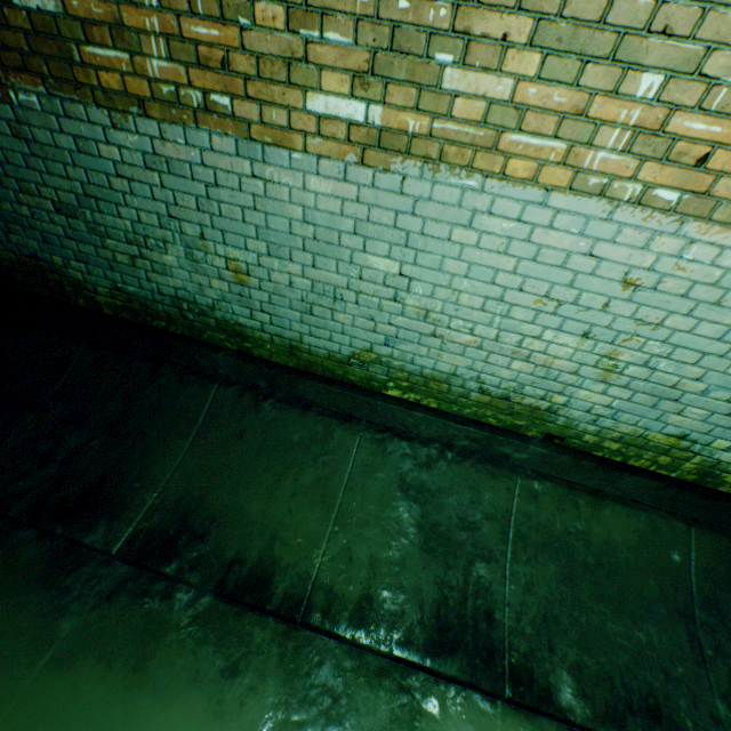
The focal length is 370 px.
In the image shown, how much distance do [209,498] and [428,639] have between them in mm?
1710

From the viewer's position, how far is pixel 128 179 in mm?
2307

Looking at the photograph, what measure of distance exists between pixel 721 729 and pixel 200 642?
3.03 meters

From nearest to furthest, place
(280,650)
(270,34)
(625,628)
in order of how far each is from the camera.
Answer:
1. (270,34)
2. (280,650)
3. (625,628)

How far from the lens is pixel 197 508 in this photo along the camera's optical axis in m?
2.58

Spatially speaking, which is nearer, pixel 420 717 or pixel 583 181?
pixel 583 181

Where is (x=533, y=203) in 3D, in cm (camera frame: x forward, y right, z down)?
(181, 83, -80)

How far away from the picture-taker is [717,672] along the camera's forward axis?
2264mm

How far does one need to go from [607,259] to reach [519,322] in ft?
1.78

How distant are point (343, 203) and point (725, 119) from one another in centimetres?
166

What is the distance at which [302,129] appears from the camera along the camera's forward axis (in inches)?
73.4

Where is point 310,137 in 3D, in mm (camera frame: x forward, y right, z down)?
(1879, -285, -1171)

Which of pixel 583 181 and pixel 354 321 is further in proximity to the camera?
pixel 354 321

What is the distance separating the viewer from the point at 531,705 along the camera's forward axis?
6.75 ft

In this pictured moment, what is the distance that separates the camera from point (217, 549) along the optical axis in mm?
2410

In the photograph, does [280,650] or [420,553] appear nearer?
[280,650]

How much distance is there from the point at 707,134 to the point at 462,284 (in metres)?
1.16

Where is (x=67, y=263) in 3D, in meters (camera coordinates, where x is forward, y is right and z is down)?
(2.91, -2.37, -0.81)

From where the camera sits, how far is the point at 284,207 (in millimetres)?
2154

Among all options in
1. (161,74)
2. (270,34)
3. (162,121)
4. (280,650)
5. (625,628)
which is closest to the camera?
(270,34)

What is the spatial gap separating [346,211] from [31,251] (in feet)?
8.90

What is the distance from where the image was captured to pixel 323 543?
252 cm

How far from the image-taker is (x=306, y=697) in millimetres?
2037
